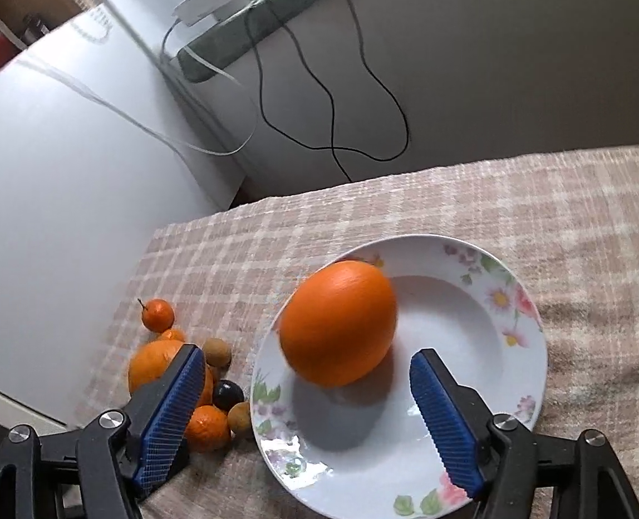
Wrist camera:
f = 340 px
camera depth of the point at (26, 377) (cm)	31.6
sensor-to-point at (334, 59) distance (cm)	46.6
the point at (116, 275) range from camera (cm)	46.9
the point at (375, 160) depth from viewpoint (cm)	61.5
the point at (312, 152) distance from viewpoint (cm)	62.8
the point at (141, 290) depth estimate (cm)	42.5
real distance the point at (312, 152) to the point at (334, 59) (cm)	19.7
